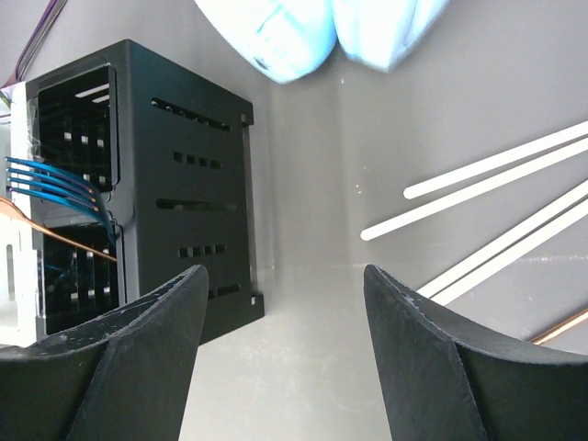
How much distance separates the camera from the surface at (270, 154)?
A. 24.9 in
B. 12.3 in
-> B. 12.3 in
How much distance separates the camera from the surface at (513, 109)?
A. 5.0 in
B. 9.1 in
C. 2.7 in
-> B. 9.1 in
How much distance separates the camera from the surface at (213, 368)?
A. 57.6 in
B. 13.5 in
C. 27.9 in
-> B. 13.5 in
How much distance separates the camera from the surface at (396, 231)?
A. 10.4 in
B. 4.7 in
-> A. 10.4 in
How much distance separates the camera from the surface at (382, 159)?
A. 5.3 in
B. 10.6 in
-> B. 10.6 in
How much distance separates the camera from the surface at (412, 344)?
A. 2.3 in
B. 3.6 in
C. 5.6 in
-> B. 3.6 in
